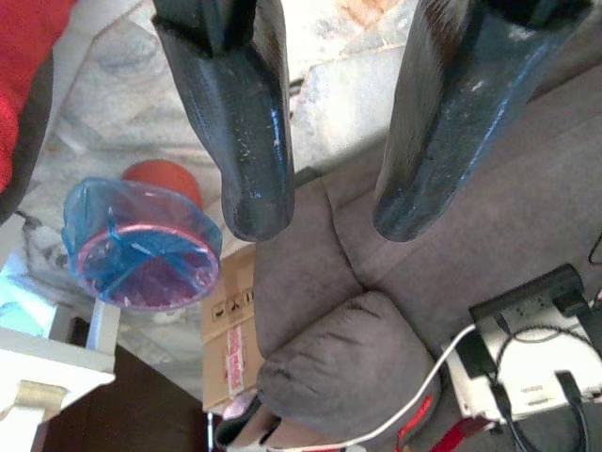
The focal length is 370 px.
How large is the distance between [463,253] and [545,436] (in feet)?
1.701

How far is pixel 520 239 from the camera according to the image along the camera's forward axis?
620 mm

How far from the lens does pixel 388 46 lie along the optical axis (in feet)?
2.580

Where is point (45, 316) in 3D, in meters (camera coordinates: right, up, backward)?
(-0.833, -0.281, -1.190)

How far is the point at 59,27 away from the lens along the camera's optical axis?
37.3 centimetres

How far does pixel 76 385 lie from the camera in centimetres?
86.9

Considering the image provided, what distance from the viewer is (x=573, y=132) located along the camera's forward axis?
0.594 metres

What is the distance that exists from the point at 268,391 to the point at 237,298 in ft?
1.472

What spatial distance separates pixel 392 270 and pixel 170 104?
577 millimetres

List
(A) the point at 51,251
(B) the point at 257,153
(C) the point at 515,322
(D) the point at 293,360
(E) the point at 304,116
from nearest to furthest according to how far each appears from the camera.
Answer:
(B) the point at 257,153 < (D) the point at 293,360 < (C) the point at 515,322 < (E) the point at 304,116 < (A) the point at 51,251

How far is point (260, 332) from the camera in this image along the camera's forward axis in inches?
28.06

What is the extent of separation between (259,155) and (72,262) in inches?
30.63

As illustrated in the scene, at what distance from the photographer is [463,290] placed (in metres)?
0.685

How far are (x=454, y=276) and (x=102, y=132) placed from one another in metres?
0.784

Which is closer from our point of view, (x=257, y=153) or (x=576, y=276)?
(x=257, y=153)

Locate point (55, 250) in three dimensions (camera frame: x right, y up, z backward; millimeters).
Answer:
(-681, -58, -1015)

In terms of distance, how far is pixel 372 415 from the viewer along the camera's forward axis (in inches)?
27.55

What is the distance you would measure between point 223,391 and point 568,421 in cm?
78.1

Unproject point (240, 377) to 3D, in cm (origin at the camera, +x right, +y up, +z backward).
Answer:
(-15.2, -35.8, -90.1)

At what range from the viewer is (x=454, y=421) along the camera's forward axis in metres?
0.851

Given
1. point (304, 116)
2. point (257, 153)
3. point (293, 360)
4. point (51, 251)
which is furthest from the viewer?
point (51, 251)

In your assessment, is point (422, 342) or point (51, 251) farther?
point (51, 251)

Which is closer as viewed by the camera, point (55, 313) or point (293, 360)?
point (293, 360)
